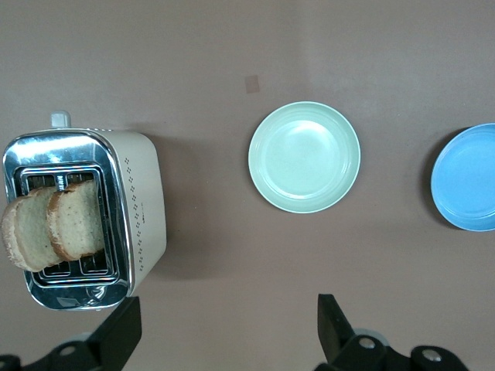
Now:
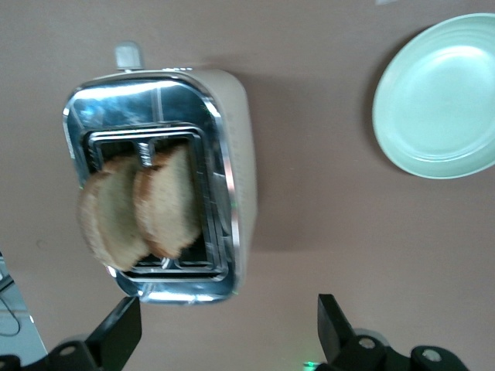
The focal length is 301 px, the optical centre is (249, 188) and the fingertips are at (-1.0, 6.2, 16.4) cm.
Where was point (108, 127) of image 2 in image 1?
[35, 164]
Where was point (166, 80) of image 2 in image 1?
[80, 134]
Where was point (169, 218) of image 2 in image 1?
[74, 229]
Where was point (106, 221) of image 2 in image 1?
[23, 230]
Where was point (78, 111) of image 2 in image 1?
[14, 153]
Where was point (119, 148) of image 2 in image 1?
[44, 182]
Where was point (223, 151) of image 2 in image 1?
[118, 182]
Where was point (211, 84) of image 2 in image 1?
[113, 138]
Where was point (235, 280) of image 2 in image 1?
[127, 285]
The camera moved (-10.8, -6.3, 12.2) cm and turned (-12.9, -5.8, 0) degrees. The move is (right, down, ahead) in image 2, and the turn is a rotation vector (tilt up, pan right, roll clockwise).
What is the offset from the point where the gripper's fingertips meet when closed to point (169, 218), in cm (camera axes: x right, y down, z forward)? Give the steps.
In image 1: (74, 229)
Lens distortion: small
With the camera's turn undone = (74, 229) rotated by (12.9, 5.8, 0) degrees = (113, 161)
Parallax in y = 161 - 218 = -57 px
Pixels from centre = 161 - 188 = -27 px
Depth = (focal length * move down - pixels from centre * move ahead) / parallax = (301 * (-6.3) - (-27) * 12.2) / (-57) = (-1896.3 - (-329.4)) / (-57) = -1566.9 / (-57) = 27.5 cm
Right of the camera = (x - centre x) * depth / focal length = (169 - 249) * 27.5 / 301 = -7.3 cm
Down from the camera = (y - centre y) * depth / focal length = (218 - 188) * 27.5 / 301 = 2.7 cm
From the fingertips = (right, down, depth) - fingertips = (-7.3, 2.7, 27.5) - (-1.0, 6.2, 16.4) = (-6.3, -3.5, 11.1) cm
Between the fingers? no
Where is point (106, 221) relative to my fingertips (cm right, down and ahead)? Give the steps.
In image 1: (23, 230)
Lens distortion: small
With the camera's turn undone = (23, 230) rotated by (12.9, 5.8, 0) degrees = (69, 161)
Parallax in y = 161 - 221 = -60 px
Pixels from centre = 161 - 188 = -27 px
Depth = (focal length * move down - pixels from centre * move ahead) / parallax = (301 * (-6.3) - (-27) * 12.2) / (-60) = (-1896.3 - (-329.4)) / (-60) = -1566.9 / (-60) = 26.1 cm
Right of the camera ≈ -12.6 cm
Down from the camera ≈ 2.9 cm
From the fingertips = (right, down, depth) - fingertips = (-12.6, 2.9, 26.1) - (-1.0, 6.2, 16.4) = (-11.6, -3.3, 9.7) cm
Between the fingers? no
